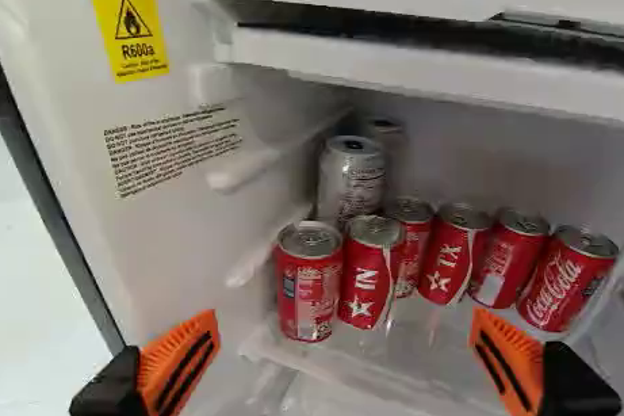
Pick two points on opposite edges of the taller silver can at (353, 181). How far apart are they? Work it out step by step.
Real size ≈ 6.2 cm
Edge pixels: (318, 179), (383, 183)
Apparent size = √((383 − 318)² + (183 − 179)²) = 65 px
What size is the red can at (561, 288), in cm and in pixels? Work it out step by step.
Real size ≈ 10.6 cm
Edge pixels: (540, 327), (592, 234)
Apparent size = √((592 − 540)² + (327 − 234)²) = 107 px
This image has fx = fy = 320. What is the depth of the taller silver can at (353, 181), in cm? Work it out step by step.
Depth = focal length × real size ÷ apparent size = 320 × 6.2 ÷ 65 = 30.5 cm
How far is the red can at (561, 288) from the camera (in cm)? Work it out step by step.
Depth = focal length × real size ÷ apparent size = 320 × 10.6 ÷ 107 = 31.7 cm
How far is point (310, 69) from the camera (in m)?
0.163
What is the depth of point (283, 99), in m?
0.249
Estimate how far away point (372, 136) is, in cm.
37.7
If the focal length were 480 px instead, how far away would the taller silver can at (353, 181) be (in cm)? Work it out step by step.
Depth = focal length × real size ÷ apparent size = 480 × 6.2 ÷ 65 = 45.8 cm
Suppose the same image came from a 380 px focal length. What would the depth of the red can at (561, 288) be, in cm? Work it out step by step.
Depth = focal length × real size ÷ apparent size = 380 × 10.6 ÷ 107 = 37.6 cm
